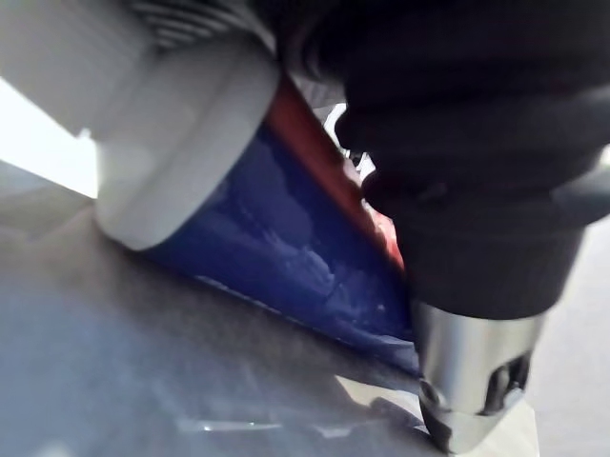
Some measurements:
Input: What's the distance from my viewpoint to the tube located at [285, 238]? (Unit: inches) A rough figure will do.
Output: Approximately 3 in.
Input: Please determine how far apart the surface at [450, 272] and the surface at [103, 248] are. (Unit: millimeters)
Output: I'd say 89 mm.
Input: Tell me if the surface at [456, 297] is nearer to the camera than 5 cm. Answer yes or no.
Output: no
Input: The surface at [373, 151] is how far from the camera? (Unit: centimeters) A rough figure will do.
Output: 6 cm or so.
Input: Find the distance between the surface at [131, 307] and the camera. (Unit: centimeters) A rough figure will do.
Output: 7 cm or so.
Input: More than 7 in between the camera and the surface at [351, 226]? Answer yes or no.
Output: no
